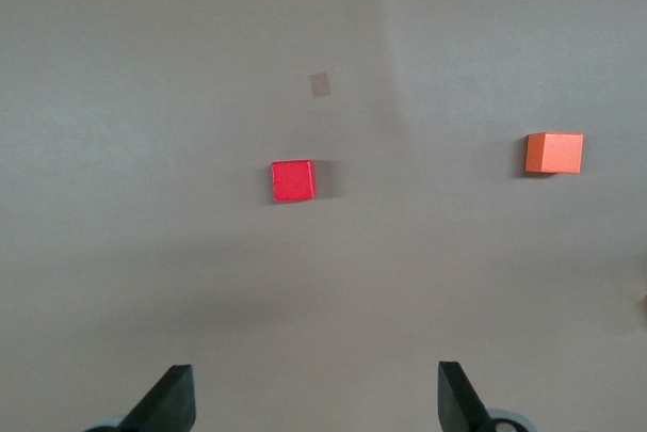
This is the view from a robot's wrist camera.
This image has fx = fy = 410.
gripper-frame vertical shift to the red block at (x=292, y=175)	8cm up
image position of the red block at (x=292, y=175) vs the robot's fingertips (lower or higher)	higher
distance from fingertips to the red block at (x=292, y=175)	37cm
